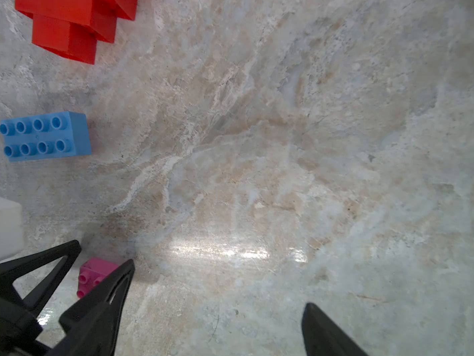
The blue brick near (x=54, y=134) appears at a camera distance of 176 mm.
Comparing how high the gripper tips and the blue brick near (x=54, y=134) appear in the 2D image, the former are lower.
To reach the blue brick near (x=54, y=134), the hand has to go left.
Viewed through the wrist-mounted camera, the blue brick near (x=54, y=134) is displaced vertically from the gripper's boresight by 44 mm up.
